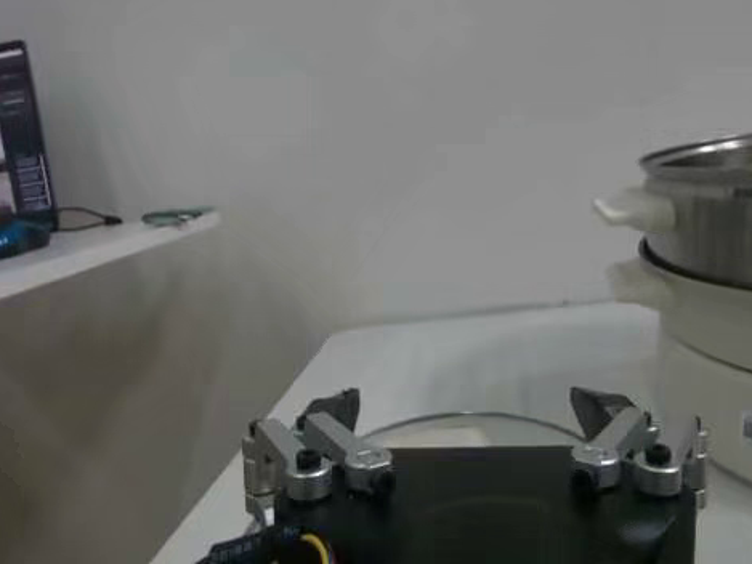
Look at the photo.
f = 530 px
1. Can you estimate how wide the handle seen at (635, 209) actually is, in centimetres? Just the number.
5.5
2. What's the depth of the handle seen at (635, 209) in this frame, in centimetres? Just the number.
37.7
